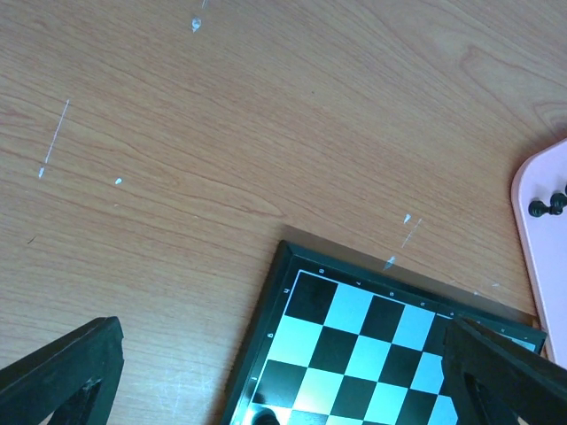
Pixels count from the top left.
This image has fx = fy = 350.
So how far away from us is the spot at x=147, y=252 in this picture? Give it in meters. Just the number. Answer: 0.217
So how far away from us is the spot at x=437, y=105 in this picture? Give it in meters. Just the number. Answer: 0.276
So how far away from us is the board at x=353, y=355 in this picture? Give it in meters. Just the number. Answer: 0.255
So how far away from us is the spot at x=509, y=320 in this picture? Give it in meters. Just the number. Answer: 0.309
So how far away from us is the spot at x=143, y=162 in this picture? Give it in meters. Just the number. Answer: 0.211
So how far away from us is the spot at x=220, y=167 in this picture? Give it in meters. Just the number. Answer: 0.227
